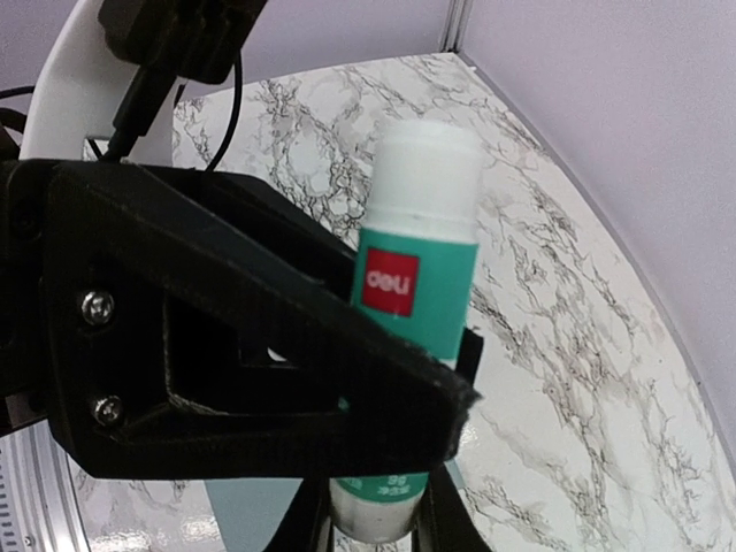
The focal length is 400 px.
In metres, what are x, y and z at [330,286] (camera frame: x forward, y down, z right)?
(0.087, 0.003, -0.006)

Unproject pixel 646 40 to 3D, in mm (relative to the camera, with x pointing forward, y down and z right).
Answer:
(337, -283, 352)

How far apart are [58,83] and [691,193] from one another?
560 mm

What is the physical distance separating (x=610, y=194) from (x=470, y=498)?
0.448m

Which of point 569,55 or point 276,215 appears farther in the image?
point 569,55

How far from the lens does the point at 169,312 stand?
75 millimetres

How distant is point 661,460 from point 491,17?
0.723m

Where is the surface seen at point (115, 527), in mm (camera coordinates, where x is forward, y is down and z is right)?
(268, 236, -226)

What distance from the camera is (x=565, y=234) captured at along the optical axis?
466 millimetres

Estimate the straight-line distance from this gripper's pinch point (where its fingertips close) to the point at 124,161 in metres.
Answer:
0.106

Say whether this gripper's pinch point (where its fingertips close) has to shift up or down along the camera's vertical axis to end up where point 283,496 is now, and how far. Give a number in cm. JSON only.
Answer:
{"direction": "down", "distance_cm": 14.0}

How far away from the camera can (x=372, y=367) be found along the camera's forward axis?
0.175ft

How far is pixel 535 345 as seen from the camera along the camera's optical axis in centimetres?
38.9

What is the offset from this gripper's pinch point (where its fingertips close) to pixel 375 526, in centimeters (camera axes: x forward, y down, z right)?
(-2.7, -0.3, 0.2)

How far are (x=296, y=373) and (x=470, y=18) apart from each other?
2.537 ft

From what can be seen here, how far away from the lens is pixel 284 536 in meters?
0.062

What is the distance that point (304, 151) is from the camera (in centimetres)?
49.9

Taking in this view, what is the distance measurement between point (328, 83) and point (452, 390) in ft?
2.028

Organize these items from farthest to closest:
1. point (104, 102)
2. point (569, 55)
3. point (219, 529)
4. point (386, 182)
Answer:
point (569, 55), point (219, 529), point (104, 102), point (386, 182)

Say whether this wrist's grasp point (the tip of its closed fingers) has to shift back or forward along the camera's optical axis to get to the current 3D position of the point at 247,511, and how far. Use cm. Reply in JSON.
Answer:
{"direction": "forward", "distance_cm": 20.0}

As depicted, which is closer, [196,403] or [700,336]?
[196,403]

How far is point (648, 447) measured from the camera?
33.4cm

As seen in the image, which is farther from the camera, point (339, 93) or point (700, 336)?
point (339, 93)

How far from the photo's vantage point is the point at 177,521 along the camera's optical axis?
0.282 meters

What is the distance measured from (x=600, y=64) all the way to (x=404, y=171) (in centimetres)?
55.6

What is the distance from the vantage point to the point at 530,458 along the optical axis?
1.086ft

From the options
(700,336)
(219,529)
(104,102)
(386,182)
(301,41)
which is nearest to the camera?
(386,182)
